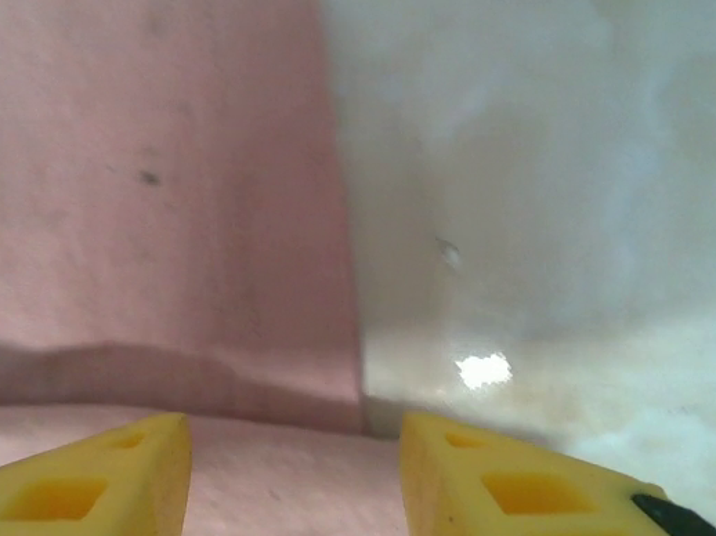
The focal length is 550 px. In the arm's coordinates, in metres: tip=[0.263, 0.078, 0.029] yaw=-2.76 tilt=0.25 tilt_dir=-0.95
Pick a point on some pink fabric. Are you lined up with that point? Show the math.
Pink fabric: at (96, 209)
Going straight down, the gripper lands at: (301, 376)
Gap right in the image ≈ -0.041 m
Gap up in the image ≈ 0.037 m
Image right, in the arm's axes = (cos(yaw), sin(yaw)) = (cos(-2.76), sin(-2.76)) = (-0.928, -0.372)
Image up, in the arm's axes = (-sin(yaw), cos(yaw)) = (0.372, -0.928)
Move = gap right × image right + gap up × image up = -0.041 × (-0.928, -0.372) + 0.037 × (0.372, -0.928) = (0.052, -0.019) m
New position = tip + move = (0.263, 0.078) + (0.052, -0.019) = (0.315, 0.059) m
Distance to move = √(0.052² + (-0.019)²) = 0.055 m
Lined up (within 0.02 m)? 0.055 ≥ 0.02, so no
